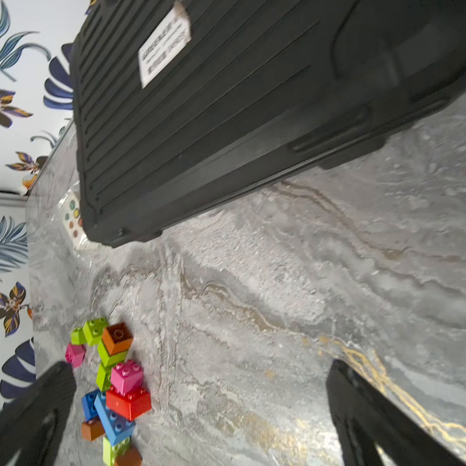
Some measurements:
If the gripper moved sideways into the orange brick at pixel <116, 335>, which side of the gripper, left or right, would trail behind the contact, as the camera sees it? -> right
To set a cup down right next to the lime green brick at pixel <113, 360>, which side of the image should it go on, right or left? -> left
